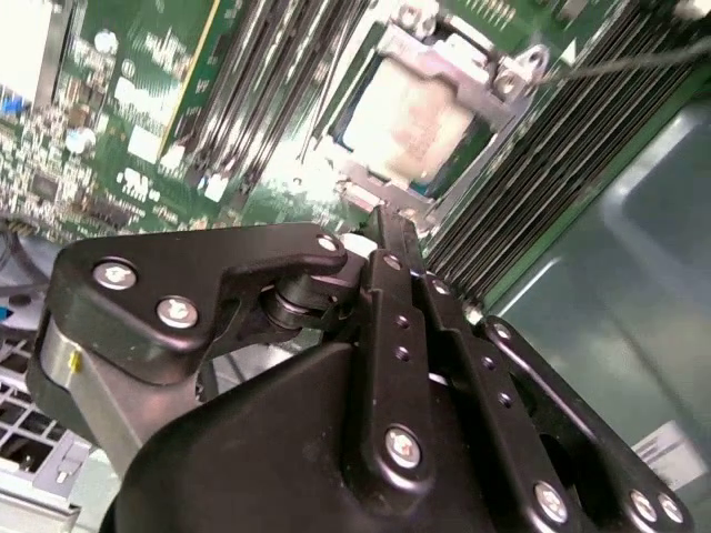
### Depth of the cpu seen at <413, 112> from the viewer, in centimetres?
About 17.8 centimetres.

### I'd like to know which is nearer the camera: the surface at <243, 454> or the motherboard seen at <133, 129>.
Closer: the surface at <243, 454>

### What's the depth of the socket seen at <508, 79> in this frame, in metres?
I'd estimate 0.174 metres.

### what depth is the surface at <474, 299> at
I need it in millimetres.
That's 221 millimetres.

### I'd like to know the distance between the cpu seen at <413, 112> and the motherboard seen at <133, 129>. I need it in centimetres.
About 12.3 centimetres, straight-line.

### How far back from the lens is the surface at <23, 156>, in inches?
Roughly 7.9 inches from the viewpoint.

